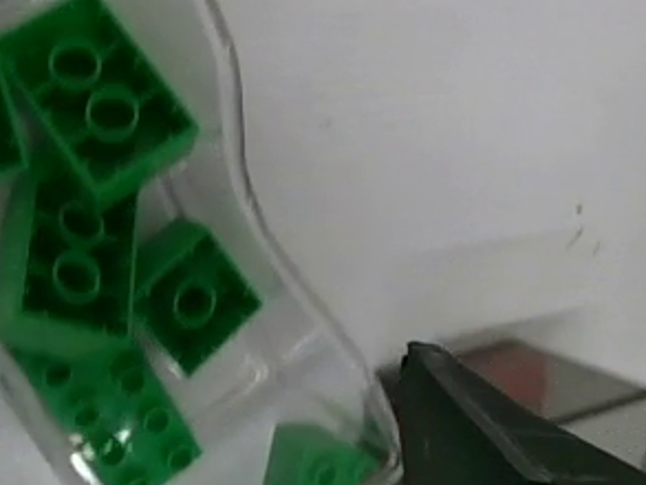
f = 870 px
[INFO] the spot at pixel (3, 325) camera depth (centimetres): 20
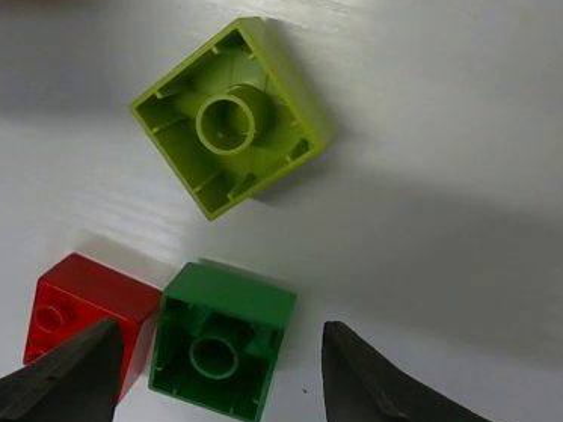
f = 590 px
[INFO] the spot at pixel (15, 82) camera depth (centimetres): 16
